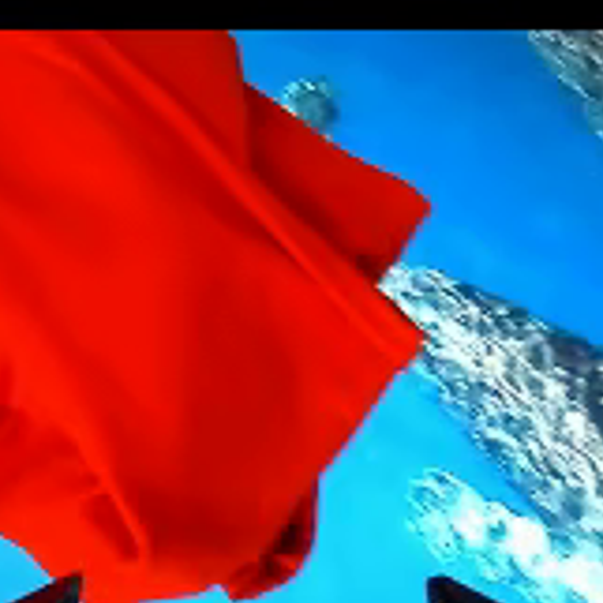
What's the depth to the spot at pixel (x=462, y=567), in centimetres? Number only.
32.4

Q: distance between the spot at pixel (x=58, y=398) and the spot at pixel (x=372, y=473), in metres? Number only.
0.142

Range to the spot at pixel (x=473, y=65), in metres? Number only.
0.357

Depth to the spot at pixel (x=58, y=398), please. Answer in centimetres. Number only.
22.6

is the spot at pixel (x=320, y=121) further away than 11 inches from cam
Yes

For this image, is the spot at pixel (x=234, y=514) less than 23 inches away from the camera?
Yes

